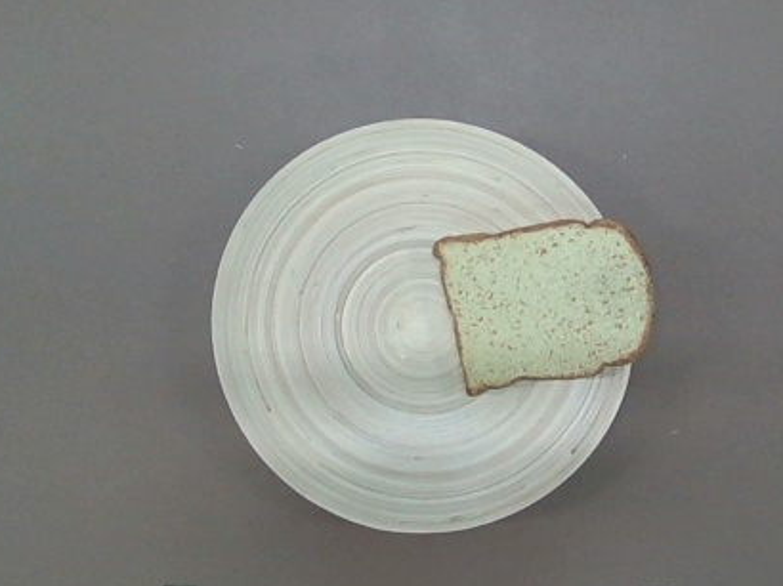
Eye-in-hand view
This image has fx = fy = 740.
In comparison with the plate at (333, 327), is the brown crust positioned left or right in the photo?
right
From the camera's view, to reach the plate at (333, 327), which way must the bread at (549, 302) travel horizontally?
left
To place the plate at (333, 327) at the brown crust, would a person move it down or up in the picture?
up
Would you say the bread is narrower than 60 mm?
no
